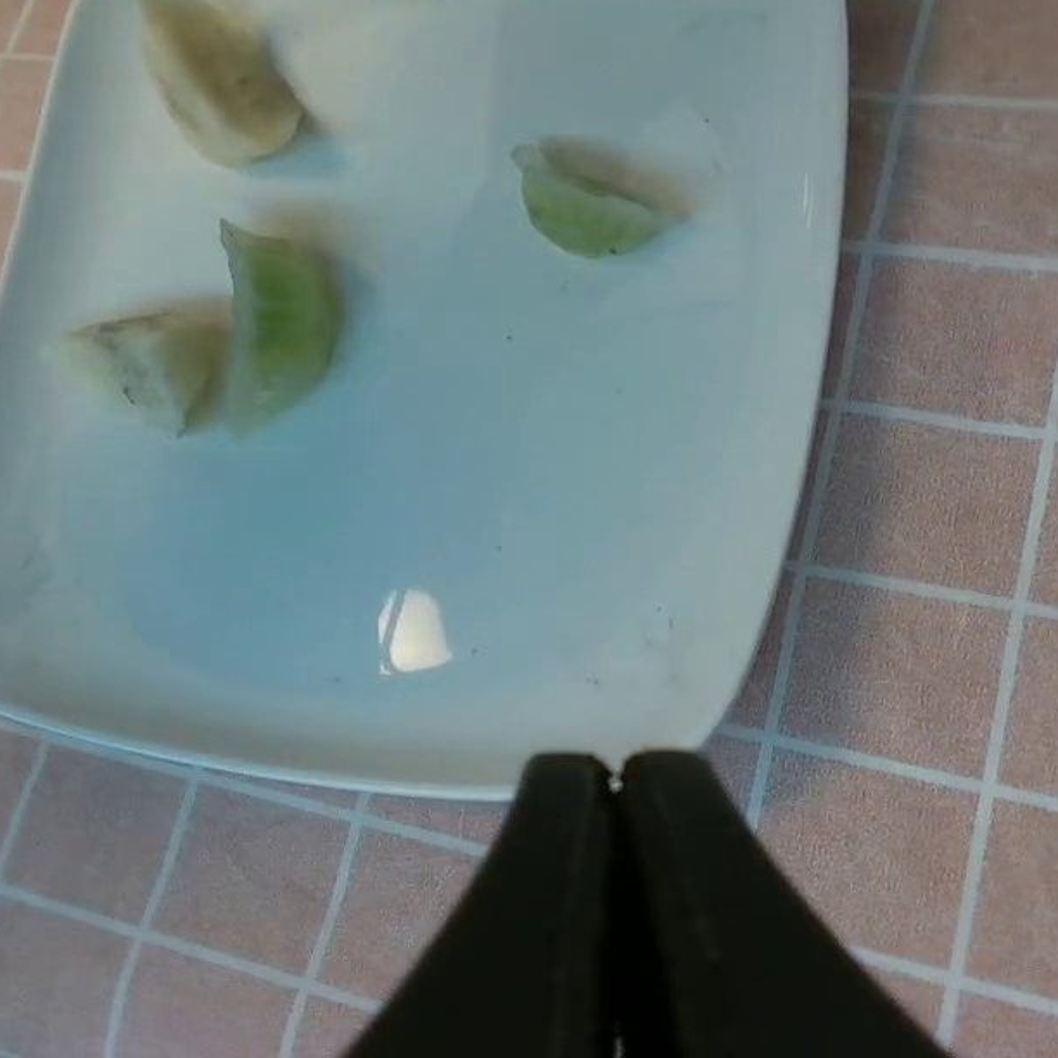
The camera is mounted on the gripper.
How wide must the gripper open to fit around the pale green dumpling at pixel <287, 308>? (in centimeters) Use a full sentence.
The estimated width of the pale green dumpling at pixel <287, 308> is 3 cm.
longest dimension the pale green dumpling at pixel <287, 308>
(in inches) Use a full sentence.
In the real world, the longest dimension of the pale green dumpling at pixel <287, 308> is about 2 in.
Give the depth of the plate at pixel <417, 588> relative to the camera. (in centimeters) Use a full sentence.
Measured from the camera, the plate at pixel <417, 588> is 38 cm away.
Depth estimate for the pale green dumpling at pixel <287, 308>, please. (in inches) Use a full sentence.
Seen from the camera, the pale green dumpling at pixel <287, 308> lies at a depth of 16 in.
